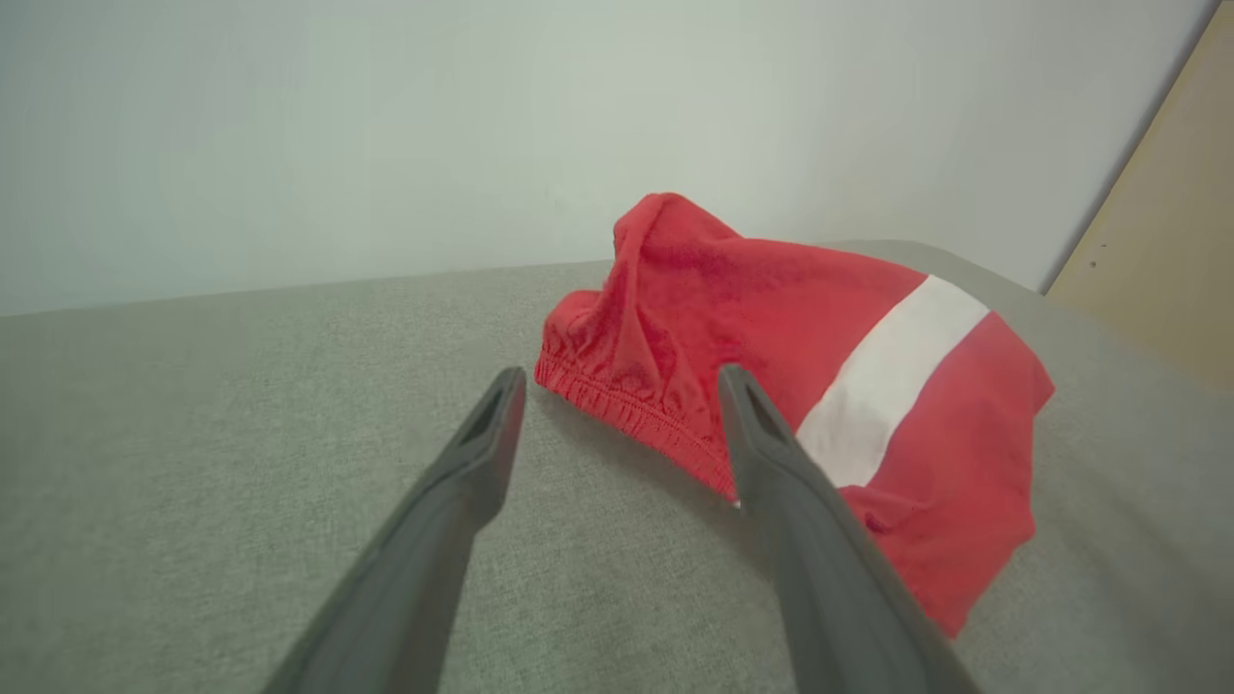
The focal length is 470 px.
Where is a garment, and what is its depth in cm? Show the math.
Position in the image: (906, 384)
Endpoints: (615, 254), (1030, 509)
Span in the image = sqrt((1030 - 615)^2 + (509 - 254)^2) = 487 px
Actual span: about 21.6 cm
Depth = focal length * actual span / span in the image = 470 * 21.6 / 487 = 20.8 cm
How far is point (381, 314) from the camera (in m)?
0.305
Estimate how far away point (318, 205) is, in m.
0.444
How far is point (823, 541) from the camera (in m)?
0.068
